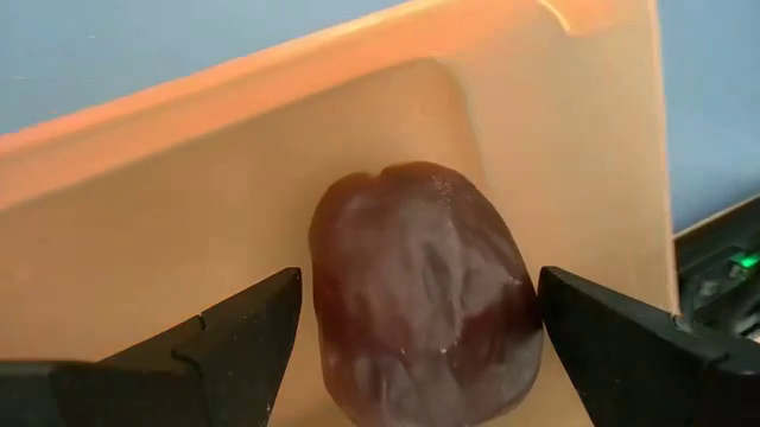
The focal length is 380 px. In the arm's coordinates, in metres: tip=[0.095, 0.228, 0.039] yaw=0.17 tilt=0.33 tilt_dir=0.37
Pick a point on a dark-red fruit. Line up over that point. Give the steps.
Dark-red fruit: at (422, 298)
Spot straight below the gripper: (418, 277)
Error right in the image ~ -0.007 m
Error up in the image ~ 0.003 m
Image right, in the arm's axes = (cos(yaw), sin(yaw)) = (cos(0.17), sin(0.17)) = (0.986, 0.169)
Image up, in the arm's axes = (-sin(yaw), cos(yaw)) = (-0.169, 0.986)
Move = error right * image right + error up * image up = -0.007 * (0.986, 0.169) + 0.003 * (-0.169, 0.986) = (-0.007, 0.002) m
Goal = tip + move = (0.095, 0.228) + (-0.007, 0.002) = (0.088, 0.230) m
Distance to move = sqrt((-0.007)**2 + 0.002**2) = 0.007 m
Lined up before moving (within 0.02 m)? 0.007 < 0.02, so yes
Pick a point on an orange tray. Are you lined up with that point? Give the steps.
Orange tray: at (179, 225)
Spot straight below the gripper: (418, 277)
Error right in the image ~ -0.070 m
Error up in the image ~ 0.007 m
Image right, in the arm's axes = (cos(yaw), sin(yaw)) = (cos(0.17), sin(0.17)) = (0.986, 0.169)
Image up, in the arm's axes = (-sin(yaw), cos(yaw)) = (-0.169, 0.986)
Move = error right * image right + error up * image up = -0.070 * (0.986, 0.169) + 0.007 * (-0.169, 0.986) = (-0.070, -0.005) m
Goal = tip + move = (0.095, 0.228) + (-0.070, -0.005) = (0.025, 0.223) m
Distance to move = sqrt((-0.070)**2 + (-0.005)**2) = 0.070 m
Lined up (within 0.02 m)? 0.070 >= 0.02, so no
